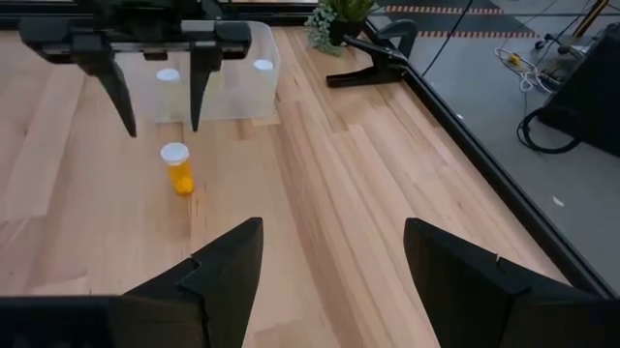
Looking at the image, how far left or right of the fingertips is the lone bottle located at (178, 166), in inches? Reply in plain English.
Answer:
5.7 in left.
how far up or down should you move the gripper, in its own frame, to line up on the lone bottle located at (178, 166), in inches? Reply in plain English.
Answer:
Move 1.9 in down.
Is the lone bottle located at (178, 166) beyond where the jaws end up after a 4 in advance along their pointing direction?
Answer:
yes
